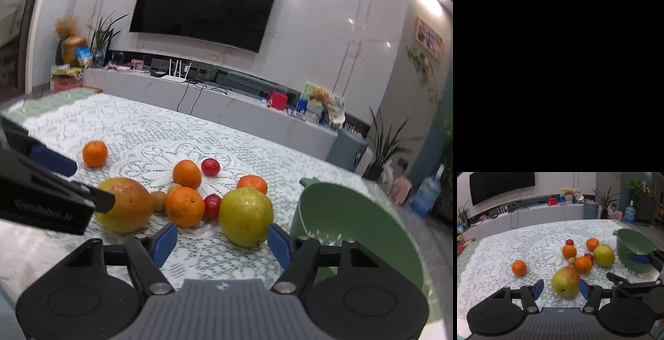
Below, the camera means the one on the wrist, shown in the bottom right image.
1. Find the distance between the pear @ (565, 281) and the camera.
17.9 centimetres.
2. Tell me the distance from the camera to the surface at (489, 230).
129.4 centimetres.
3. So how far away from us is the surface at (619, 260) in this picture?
29.1 centimetres.
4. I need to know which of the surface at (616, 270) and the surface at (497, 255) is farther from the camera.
The surface at (497, 255).
